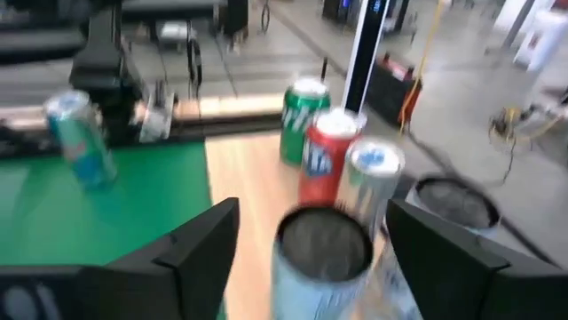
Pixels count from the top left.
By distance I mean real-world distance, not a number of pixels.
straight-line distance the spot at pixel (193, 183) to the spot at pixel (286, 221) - 330 millimeters
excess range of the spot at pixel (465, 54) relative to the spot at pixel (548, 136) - 1439 millimeters
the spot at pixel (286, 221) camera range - 168 millimeters
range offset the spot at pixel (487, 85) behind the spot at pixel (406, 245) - 3123 millimeters
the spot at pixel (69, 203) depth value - 411 millimeters
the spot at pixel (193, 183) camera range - 462 millimeters
